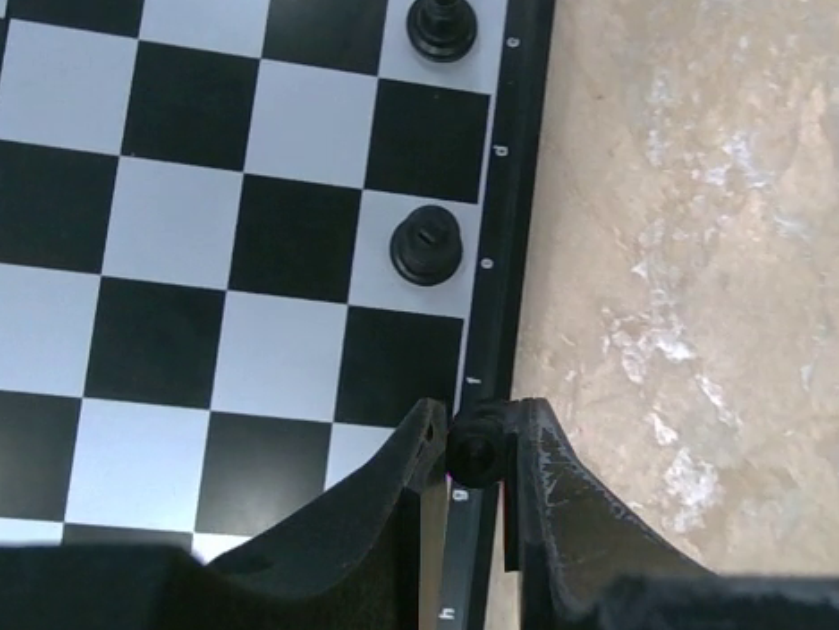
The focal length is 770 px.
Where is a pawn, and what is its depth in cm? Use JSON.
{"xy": [442, 20], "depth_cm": 20.5}
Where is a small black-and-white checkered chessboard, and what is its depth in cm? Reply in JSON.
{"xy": [115, 127], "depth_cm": 19.9}
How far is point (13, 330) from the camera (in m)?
0.193
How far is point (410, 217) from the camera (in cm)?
20.6
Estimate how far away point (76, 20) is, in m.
0.199
